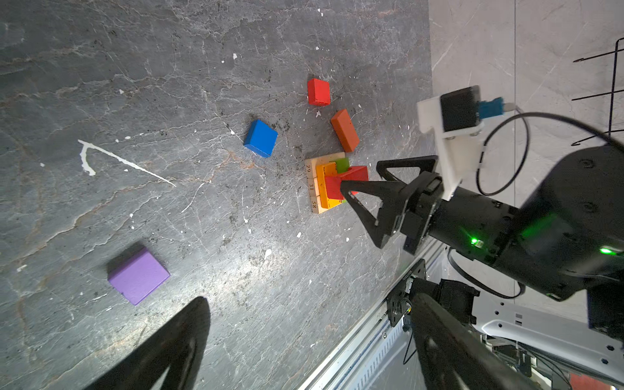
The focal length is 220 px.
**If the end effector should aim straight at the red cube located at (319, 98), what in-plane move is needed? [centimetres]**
1.5 cm to the right / 5.1 cm up

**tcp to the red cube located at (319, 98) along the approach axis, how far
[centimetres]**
26.4 cm

